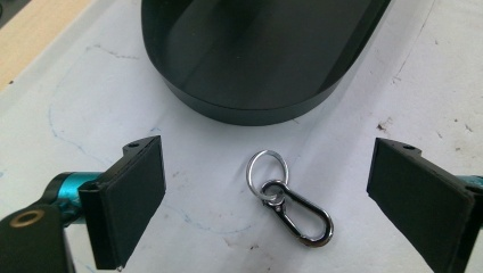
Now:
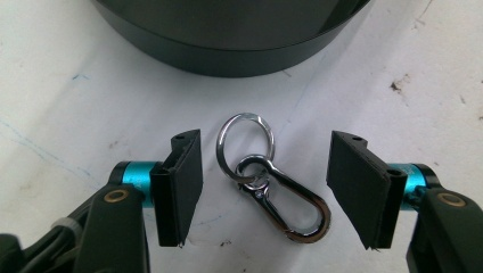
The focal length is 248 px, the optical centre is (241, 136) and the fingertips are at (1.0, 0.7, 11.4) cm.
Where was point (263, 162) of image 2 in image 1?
[281, 185]
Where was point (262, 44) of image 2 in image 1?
[277, 102]
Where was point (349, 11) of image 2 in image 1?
[339, 75]
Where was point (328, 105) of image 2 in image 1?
[328, 143]
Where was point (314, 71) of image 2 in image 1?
[317, 118]
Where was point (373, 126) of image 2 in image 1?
[365, 158]
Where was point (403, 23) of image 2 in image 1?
[384, 80]
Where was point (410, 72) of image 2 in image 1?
[392, 115]
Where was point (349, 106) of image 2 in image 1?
[344, 143]
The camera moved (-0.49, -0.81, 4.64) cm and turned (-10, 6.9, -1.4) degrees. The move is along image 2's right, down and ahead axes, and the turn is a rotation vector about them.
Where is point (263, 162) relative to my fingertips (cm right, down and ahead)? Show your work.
Match in image 1: (281, 185)
Lens distortion: small
Without the rotation = (281, 185) rotated by (10, -6.9, 1.4) degrees = (250, 141)
Disparity in y = 141 - 162 = -21 px
Pixels from centre = 141 - 136 = 5 px
Depth = (focal length * move down - pixels from centre * move ahead) / disparity = (248 * (-0.81) - 5 * 4.64) / (-21) = (-200.88 - 23.2) / (-21) = -224.08 / (-21) = 10.7 cm
Right of the camera = (x - centre x) * depth / focal length = (263 - 241) * 10.7 / 248 = 0.9 cm
Down from the camera = (y - centre y) * depth / focal length = (162 - 136) * 10.7 / 248 = 1.1 cm
Offset = (right, down, depth) - fingertips = (0.9, 1.1, 10.7) - (1.0, 0.7, 11.4) = (-0.1, 0.4, -0.7) cm
Between the fingers? yes
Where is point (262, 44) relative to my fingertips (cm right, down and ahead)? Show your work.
Match in image 1: (277, 102)
Lens distortion: small
Without the rotation = (277, 102) rotated by (10, -6.9, 1.4) degrees = (249, 57)
Disparity in x = 249 - 262 = -13 px
Pixels from centre = 249 - 241 = 8 px
Depth = (focal length * move right - pixels from centre * move ahead) / disparity = (248 * (-0.49) - 8 * 4.64) / (-13) = (-121.52 - 37.12) / (-13) = -158.64 / (-13) = 12.2 cm
Right of the camera = (x - centre x) * depth / focal length = (262 - 241) * 12.2 / 248 = 1.0 cm
Down from the camera = (y - centre y) * depth / focal length = (44 - 136) * 12.2 / 248 = -4.5 cm
Offset = (right, down, depth) - fingertips = (1.0, -4.5, 12.2) - (1.0, 0.7, 11.4) = (0.0, -5.2, 0.8) cm
Between the fingers? no
